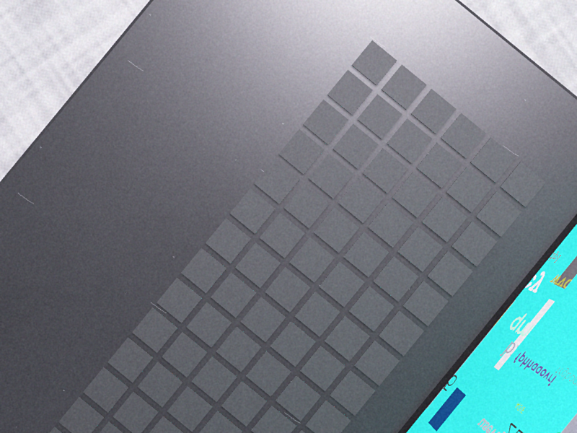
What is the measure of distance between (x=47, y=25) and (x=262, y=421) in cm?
22.7

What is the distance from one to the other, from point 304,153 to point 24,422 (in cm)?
19.2

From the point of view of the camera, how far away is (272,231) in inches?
18.76

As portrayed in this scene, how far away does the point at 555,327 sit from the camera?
42.1 cm

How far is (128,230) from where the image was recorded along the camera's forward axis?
0.478 metres

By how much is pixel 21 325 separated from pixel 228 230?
11.3 centimetres

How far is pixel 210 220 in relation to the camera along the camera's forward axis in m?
0.478

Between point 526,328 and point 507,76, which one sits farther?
point 507,76

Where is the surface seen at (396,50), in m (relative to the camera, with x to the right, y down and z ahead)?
(0.054, -0.082, 0.479)

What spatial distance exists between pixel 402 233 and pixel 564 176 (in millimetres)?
85

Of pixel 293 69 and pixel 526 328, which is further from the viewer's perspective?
pixel 293 69

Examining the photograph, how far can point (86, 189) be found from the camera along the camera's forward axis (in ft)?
1.568

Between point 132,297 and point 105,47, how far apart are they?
128mm

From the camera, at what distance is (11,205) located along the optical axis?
0.478m

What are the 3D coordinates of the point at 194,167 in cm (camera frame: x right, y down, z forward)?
(-4.7, -2.4, 47.8)

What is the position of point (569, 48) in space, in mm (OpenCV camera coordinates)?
(143, -85, 491)

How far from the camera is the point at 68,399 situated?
1.563 feet

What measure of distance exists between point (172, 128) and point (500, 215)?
0.550 feet

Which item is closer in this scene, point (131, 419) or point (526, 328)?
point (526, 328)

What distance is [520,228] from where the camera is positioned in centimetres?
47.7

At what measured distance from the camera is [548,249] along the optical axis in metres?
0.477
